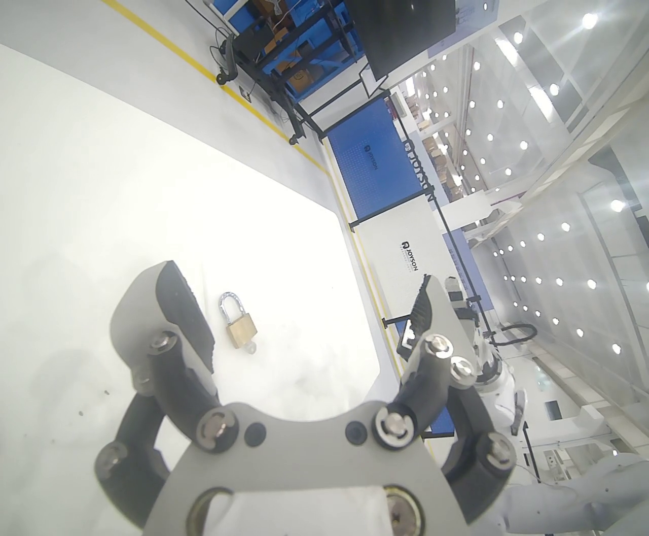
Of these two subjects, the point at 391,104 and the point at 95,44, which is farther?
the point at 391,104

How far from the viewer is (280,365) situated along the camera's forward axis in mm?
405

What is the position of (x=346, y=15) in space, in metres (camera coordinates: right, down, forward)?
(0.256, -2.072, 1.858)

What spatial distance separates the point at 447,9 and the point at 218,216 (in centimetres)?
274.4

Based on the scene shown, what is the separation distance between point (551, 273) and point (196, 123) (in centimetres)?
785.0

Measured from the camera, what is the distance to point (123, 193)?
0.269 m

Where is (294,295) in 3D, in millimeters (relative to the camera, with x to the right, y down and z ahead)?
(-43, 56, 509)

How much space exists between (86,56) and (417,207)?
9.990ft

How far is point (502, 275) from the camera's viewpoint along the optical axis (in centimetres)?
668.5

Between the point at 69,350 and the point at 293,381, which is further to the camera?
the point at 293,381

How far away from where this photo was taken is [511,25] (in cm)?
370.8

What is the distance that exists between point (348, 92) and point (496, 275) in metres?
6.562

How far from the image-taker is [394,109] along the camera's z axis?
306.4 cm

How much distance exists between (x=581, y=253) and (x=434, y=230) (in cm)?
441.8

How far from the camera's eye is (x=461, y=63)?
16.453ft

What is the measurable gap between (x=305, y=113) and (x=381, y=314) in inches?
109.07

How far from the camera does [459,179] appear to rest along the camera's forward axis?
653.1 cm

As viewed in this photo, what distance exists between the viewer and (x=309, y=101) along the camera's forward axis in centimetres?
299.6

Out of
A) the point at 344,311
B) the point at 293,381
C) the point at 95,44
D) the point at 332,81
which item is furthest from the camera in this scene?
the point at 332,81

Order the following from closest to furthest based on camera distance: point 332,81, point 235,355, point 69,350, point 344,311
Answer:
1. point 69,350
2. point 235,355
3. point 344,311
4. point 332,81

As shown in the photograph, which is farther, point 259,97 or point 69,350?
point 259,97

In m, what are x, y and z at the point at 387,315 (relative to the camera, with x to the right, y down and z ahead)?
(0.975, 0.631, 3.240)

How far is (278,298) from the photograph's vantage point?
457 millimetres
